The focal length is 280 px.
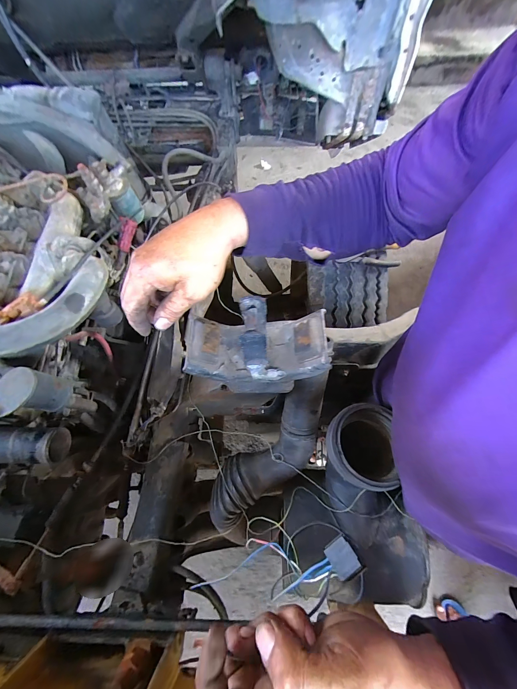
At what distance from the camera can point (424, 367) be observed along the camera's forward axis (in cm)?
28.9

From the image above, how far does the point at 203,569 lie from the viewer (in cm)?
105.8

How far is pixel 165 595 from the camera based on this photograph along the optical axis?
53.7 centimetres

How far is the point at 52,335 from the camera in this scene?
0.43 m

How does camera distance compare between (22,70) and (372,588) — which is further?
(22,70)

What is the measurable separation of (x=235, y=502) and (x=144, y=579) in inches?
8.72

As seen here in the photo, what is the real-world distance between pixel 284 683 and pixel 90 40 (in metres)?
1.35

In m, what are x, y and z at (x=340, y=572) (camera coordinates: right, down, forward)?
(0.079, 0.222, 0.267)

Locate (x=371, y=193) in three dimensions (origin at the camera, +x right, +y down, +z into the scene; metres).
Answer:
(0.130, -0.174, 0.316)

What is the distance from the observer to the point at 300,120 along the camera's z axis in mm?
1164

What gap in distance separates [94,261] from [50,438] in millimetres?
328

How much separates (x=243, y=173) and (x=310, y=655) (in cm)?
191.0

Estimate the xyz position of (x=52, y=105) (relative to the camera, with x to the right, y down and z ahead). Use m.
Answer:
(-0.443, -0.513, 0.592)

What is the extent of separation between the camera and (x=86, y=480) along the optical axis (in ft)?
1.97

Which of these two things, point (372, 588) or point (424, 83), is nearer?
point (372, 588)

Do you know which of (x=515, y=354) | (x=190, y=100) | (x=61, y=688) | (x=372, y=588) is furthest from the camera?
(x=190, y=100)

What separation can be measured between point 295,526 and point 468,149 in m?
0.61

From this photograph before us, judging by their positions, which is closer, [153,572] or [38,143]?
[153,572]

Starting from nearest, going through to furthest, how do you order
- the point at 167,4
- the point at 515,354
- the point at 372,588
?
the point at 515,354
the point at 372,588
the point at 167,4

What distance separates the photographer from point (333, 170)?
31.5cm

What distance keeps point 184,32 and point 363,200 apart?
2.620 ft

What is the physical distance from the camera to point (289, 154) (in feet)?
5.39

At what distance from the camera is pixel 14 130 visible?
0.62 m
